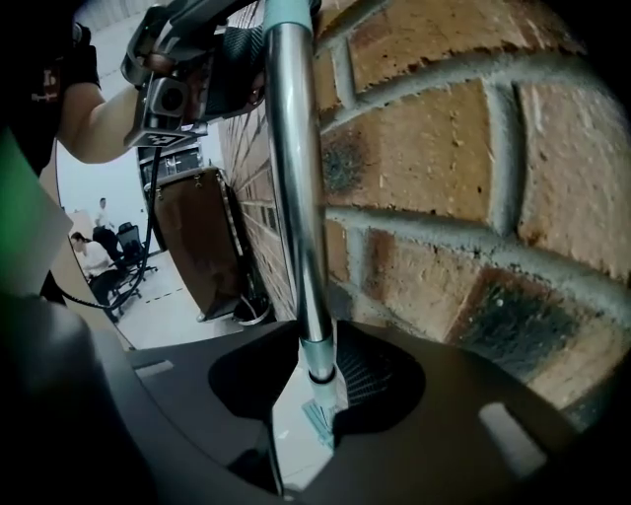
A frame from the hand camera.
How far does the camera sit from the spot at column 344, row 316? 135 millimetres
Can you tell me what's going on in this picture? A gripper-mounted camera looks past its dark jaws at a shiny metal pole beside a brick wall, with people sitting in an office-like room in the background.
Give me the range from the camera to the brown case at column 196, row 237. 664 millimetres
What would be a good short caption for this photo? Gripper at a metal pole by bricks
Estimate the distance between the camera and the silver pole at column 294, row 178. 60 millimetres
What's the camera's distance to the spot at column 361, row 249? 91 millimetres
